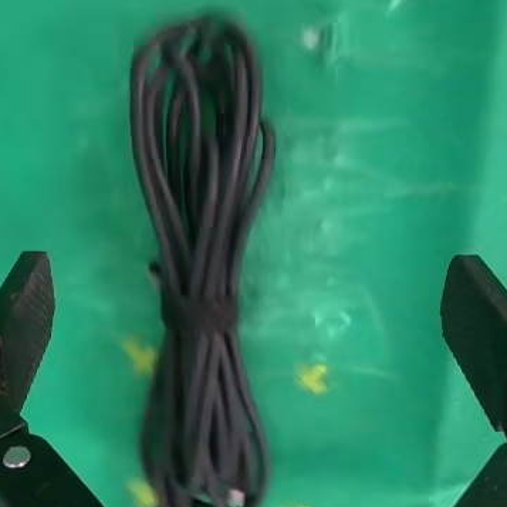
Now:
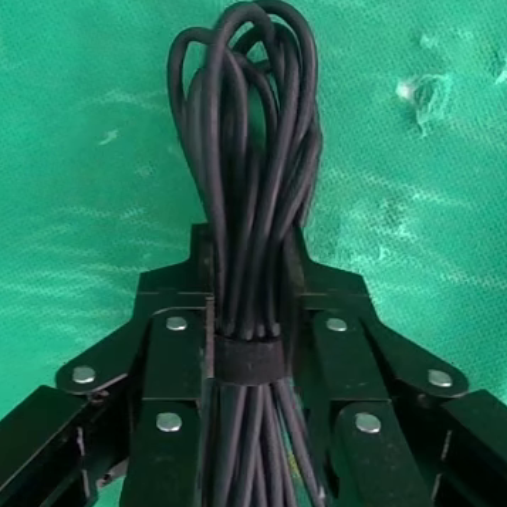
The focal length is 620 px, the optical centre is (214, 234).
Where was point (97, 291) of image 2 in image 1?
[105, 268]
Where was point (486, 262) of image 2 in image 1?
[422, 168]
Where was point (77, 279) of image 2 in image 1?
[88, 259]
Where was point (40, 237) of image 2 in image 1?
[52, 234]
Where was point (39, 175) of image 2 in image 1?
[37, 185]
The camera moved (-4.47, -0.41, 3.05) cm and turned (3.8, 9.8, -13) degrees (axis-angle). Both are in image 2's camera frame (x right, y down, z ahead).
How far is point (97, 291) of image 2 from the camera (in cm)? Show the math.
Match in image 1: (105, 268)
Lens distortion: small
With the camera's turn undone = (105, 268) rotated by (-3.8, -9.8, 13) degrees = (-19, 273)
Parallax in x = -19 − 97 = -116 px
Pixels from centre = -19 − 214 = -233 px
Depth = (focal length × move right − pixels from centre × move ahead) ÷ parallax = (620 × (-4.47) − (-233) × 3.05) ÷ (-116) = (-2771.4 − (-710.65)) ÷ (-116) = -2060.75 ÷ (-116) = 17.8 cm
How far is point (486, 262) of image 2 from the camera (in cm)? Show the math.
Match in image 1: (422, 168)
Lens distortion: small
With the camera's turn undone = (422, 168) rotated by (-3.8, -9.8, 13) degrees = (314, 246)
Parallax in x = 314 − 486 = -172 px
Pixels from centre = 314 − 214 = 100 px
Depth = (focal length × move right − pixels from centre × move ahead) ÷ parallax = (620 × (-4.47) − 100 × 3.05) ÷ (-172) = (-2771.4 − 305) ÷ (-172) = -3076.4 ÷ (-172) = 17.9 cm
